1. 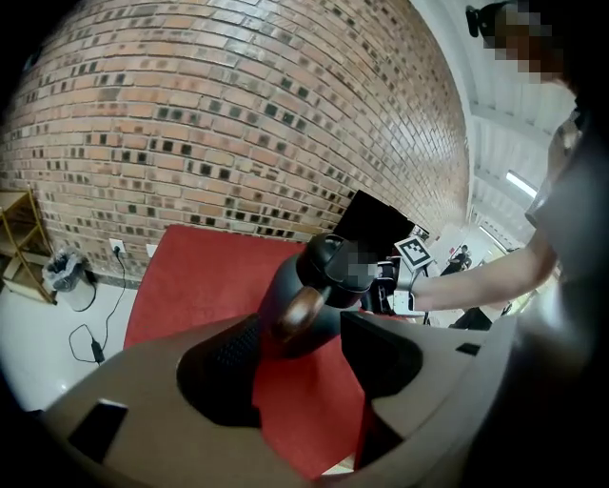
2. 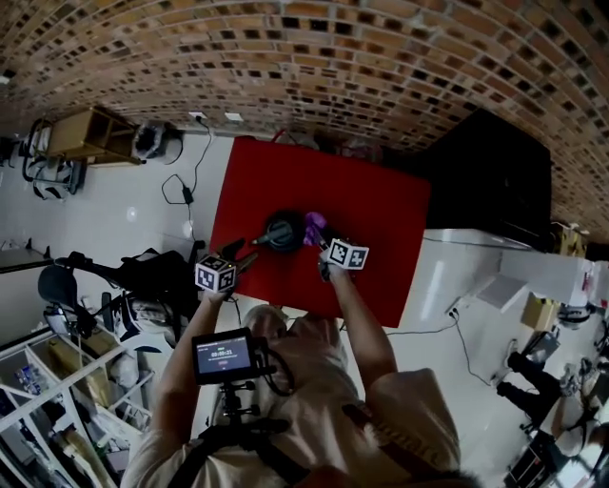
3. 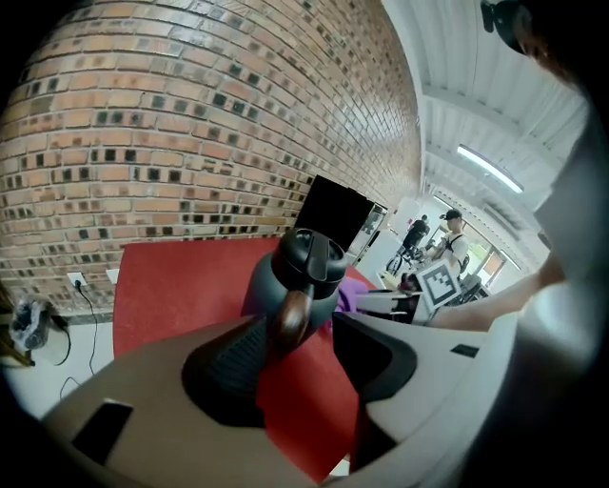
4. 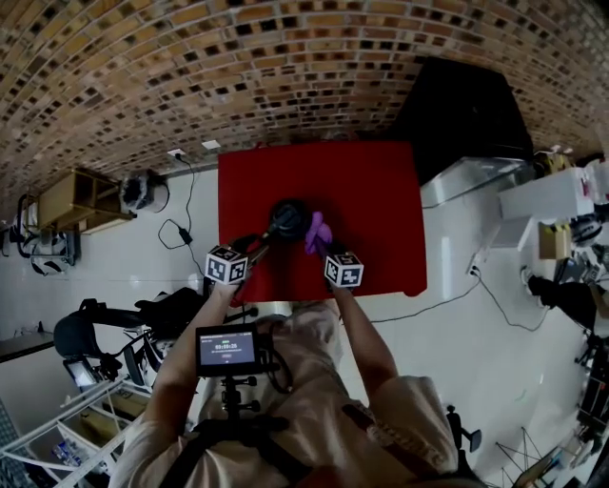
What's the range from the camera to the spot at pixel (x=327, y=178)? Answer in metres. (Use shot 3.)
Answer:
approximately 0.940 m
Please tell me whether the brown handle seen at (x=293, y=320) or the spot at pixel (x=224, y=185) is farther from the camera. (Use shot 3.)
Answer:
the spot at pixel (x=224, y=185)
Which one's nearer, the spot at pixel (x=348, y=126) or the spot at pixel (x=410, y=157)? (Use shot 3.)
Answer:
the spot at pixel (x=348, y=126)
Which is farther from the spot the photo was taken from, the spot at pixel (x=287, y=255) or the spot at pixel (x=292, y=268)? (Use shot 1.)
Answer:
the spot at pixel (x=287, y=255)
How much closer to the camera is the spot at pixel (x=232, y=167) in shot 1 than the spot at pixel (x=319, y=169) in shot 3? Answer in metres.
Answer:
0.324 m
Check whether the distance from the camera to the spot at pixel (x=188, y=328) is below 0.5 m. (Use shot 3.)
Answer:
yes
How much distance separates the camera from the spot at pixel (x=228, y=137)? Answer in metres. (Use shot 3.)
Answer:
approximately 0.450 m
